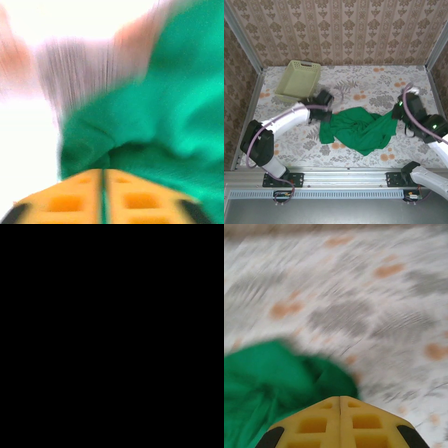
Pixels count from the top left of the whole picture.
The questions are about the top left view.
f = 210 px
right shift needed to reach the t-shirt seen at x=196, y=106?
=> Yes.
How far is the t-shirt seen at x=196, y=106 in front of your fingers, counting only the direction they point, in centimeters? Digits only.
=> 9
